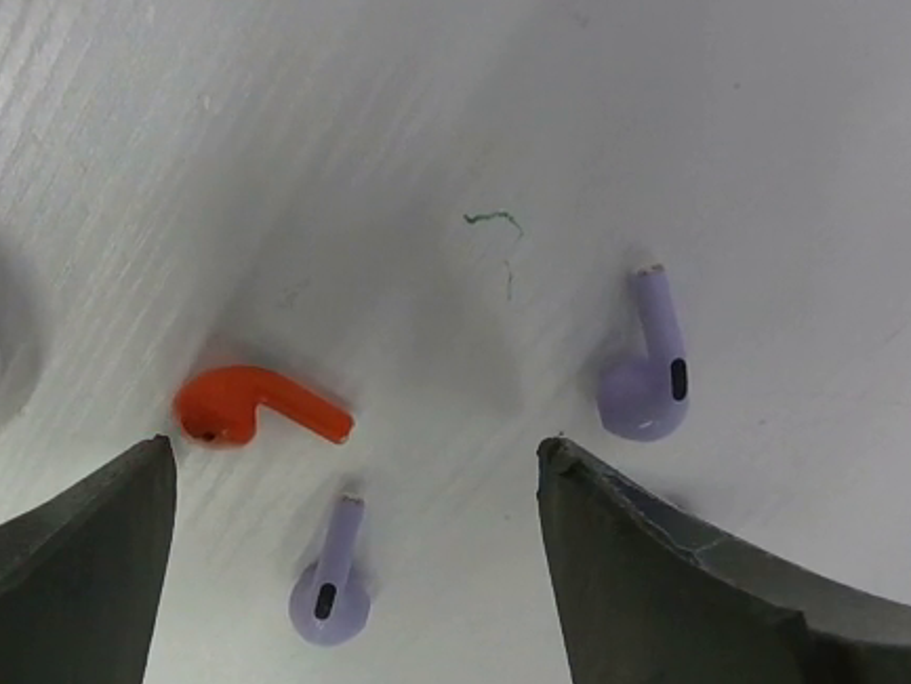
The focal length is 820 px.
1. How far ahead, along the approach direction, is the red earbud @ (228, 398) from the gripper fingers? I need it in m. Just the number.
0.008
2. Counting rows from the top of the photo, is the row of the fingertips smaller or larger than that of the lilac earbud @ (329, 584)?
smaller
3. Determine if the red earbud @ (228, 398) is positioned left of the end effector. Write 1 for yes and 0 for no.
1
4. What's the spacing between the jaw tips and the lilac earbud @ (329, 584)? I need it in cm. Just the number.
2.7
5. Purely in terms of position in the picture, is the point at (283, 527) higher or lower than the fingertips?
lower
